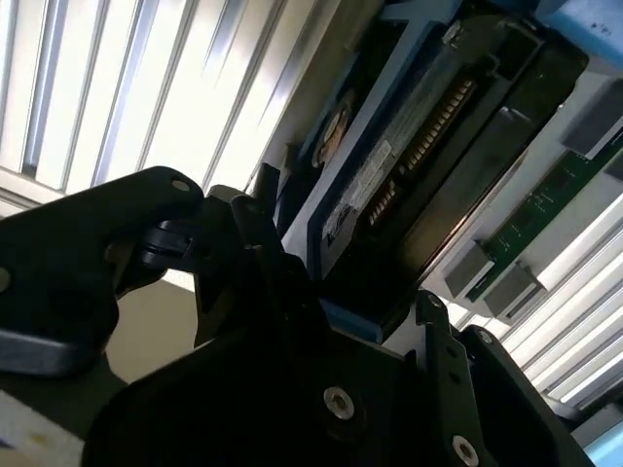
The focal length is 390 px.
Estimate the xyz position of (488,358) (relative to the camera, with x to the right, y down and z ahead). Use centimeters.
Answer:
(4.9, 3.5, 10.5)

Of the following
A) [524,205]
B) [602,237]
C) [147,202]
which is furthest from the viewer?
[602,237]

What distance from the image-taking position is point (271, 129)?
8.79 inches

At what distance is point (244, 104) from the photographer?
217 mm

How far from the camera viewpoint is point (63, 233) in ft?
0.244

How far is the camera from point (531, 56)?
64mm

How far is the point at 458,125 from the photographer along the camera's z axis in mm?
74

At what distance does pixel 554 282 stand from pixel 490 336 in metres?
0.202

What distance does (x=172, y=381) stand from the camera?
6.4 cm

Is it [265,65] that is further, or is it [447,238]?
[265,65]

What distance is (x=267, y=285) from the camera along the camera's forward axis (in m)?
0.088

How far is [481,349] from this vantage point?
4.25 inches

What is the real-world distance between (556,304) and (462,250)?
0.102m

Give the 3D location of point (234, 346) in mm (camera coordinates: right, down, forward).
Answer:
(-15, 23, 76)

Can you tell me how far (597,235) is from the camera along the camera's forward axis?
25.5cm

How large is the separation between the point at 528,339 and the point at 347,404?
297 millimetres

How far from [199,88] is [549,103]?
0.188 m

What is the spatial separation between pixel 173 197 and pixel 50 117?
18.1cm

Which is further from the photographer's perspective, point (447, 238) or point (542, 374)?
point (542, 374)

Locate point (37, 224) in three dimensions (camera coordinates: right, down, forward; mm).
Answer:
(-52, -1, 73)

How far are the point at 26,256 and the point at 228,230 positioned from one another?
0.050 meters

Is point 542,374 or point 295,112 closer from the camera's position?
point 295,112

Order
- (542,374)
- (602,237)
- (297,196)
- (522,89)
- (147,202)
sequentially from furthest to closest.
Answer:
(542,374) > (602,237) > (297,196) > (147,202) > (522,89)
